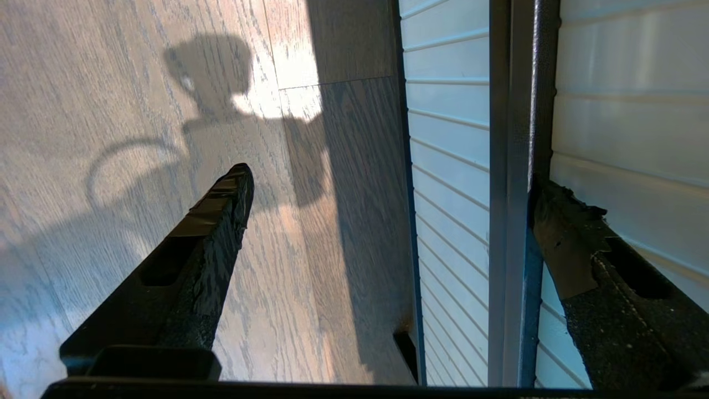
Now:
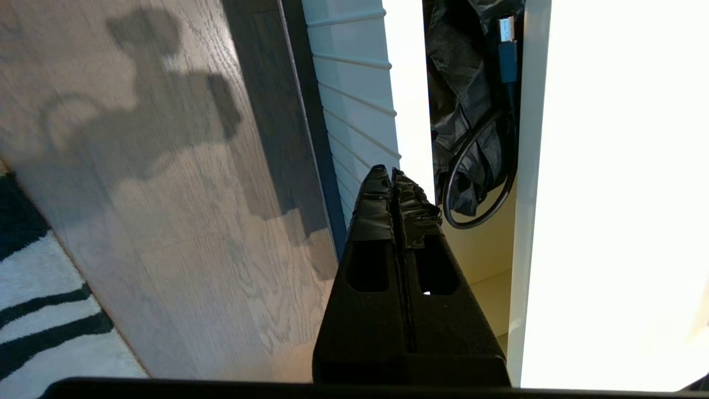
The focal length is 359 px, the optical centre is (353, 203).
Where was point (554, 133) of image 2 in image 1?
out of view
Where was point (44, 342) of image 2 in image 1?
out of view
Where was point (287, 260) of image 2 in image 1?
out of view
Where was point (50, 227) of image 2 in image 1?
out of view
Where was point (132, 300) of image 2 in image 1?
out of view
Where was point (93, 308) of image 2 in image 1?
out of view
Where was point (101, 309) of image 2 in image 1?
out of view
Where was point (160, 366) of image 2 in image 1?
out of view
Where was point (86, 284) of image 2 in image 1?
out of view
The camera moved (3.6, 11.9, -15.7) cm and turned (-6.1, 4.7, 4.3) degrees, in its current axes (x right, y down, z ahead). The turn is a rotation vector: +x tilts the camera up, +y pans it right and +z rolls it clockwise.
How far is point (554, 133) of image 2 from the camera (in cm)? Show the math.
Match in image 1: out of view, so can't triangulate
Estimated depth: about 20.8 cm
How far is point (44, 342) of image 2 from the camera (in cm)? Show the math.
Match in image 1: out of view, so can't triangulate
Estimated depth: about 56.4 cm
